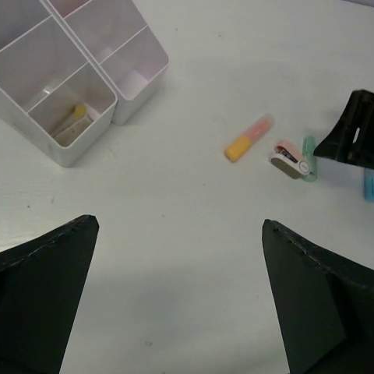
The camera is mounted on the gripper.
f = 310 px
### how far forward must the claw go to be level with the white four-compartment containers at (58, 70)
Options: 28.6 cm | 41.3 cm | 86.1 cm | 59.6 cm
28.6 cm

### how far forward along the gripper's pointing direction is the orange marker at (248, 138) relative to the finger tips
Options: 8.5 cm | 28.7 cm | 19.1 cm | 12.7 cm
28.7 cm

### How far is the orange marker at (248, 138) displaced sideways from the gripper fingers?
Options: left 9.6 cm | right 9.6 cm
right 9.6 cm

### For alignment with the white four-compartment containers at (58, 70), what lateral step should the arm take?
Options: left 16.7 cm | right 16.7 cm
left 16.7 cm

